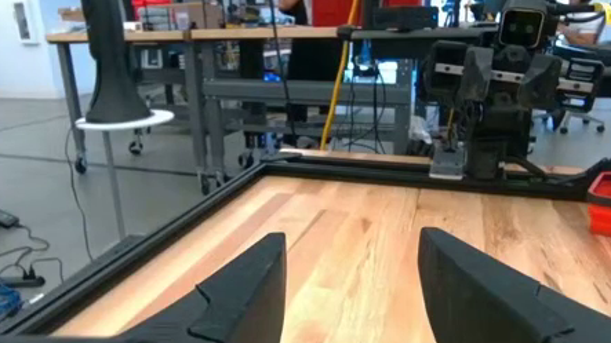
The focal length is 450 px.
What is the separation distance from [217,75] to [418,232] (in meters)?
2.369

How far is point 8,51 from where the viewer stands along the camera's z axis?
5524 millimetres

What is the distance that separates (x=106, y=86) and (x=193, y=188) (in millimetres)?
1193

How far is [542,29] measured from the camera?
495 mm

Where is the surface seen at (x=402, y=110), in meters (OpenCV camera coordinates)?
(0.484, -0.304, 2.234)

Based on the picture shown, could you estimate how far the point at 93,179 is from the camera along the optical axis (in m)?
3.106

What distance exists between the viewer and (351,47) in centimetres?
119.8

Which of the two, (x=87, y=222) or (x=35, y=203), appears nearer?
(x=87, y=222)

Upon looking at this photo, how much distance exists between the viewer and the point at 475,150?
2.232ft

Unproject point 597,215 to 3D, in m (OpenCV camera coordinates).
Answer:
(0.356, 0.054, 0.531)

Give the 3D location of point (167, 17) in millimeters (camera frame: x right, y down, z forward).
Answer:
(-894, -1003, 2921)

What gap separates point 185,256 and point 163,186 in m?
2.590

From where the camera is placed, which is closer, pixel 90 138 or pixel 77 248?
pixel 77 248

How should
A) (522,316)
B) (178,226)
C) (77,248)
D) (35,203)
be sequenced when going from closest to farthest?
1. (522,316)
2. (178,226)
3. (77,248)
4. (35,203)

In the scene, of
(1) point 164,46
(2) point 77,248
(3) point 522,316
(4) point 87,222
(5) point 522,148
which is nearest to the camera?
(3) point 522,316

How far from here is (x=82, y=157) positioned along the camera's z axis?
3.334 m

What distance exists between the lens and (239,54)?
2837 mm

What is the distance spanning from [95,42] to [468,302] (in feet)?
6.509

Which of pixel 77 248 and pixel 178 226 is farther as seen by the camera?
pixel 77 248

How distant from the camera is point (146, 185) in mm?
3012

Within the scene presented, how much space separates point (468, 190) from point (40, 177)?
326.1cm

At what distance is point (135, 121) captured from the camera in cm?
183.6

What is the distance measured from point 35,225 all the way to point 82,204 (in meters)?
0.307
